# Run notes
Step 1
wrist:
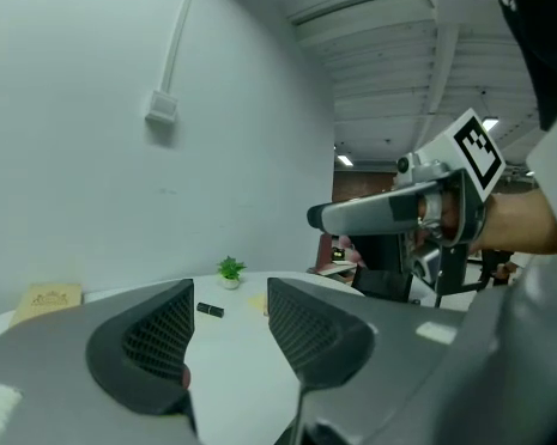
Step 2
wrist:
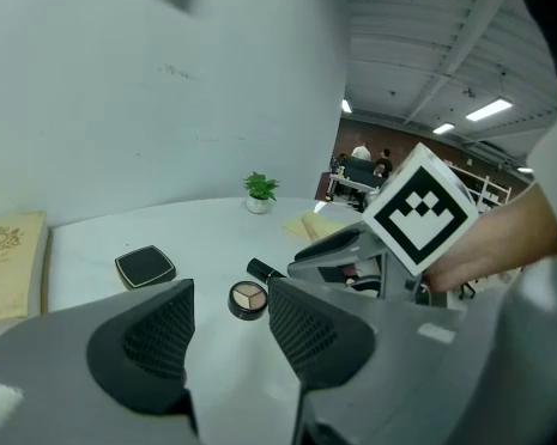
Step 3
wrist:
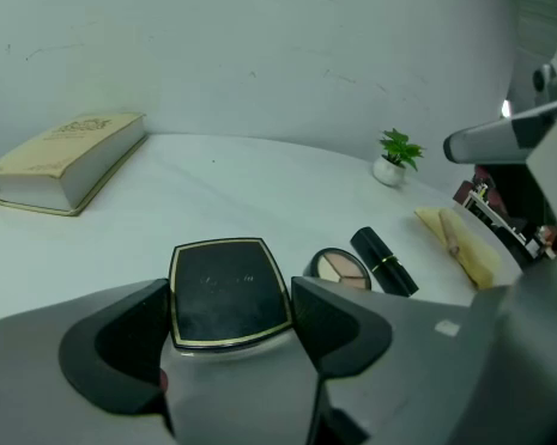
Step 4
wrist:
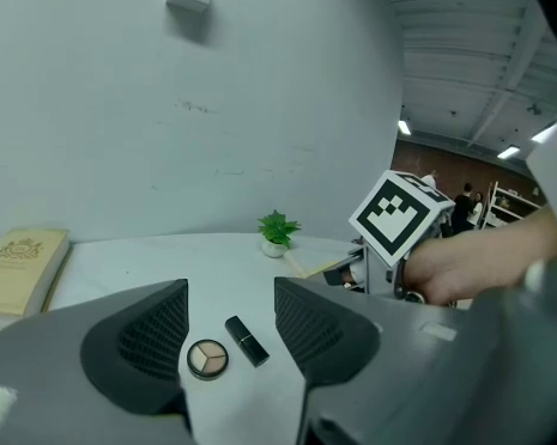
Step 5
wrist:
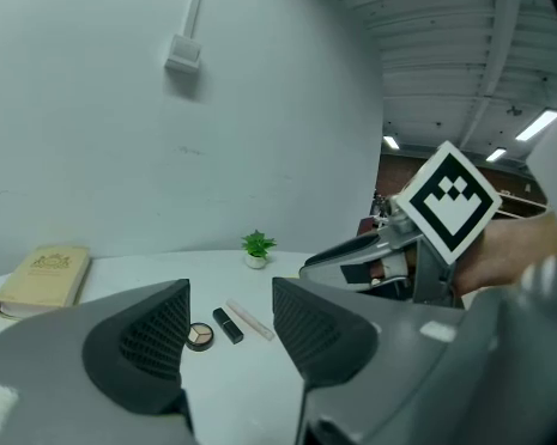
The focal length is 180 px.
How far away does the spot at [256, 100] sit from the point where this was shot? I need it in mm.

545

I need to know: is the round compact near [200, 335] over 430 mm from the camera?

Nope

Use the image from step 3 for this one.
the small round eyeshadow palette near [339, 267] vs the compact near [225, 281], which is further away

small round eyeshadow palette

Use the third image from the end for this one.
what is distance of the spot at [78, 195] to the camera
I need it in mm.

104

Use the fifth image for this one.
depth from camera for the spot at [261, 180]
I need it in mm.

676

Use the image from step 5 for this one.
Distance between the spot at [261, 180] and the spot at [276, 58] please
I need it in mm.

499

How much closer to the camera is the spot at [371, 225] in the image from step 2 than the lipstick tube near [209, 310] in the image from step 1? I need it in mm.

308

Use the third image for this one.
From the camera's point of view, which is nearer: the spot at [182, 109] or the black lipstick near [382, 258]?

black lipstick near [382, 258]

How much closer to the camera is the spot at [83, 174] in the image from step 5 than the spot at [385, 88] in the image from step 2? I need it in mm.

2826

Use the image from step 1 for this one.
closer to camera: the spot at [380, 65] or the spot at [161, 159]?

spot at [161, 159]

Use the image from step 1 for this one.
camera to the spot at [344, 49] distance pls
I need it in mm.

1325

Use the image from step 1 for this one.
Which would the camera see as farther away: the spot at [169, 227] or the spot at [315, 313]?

spot at [169, 227]

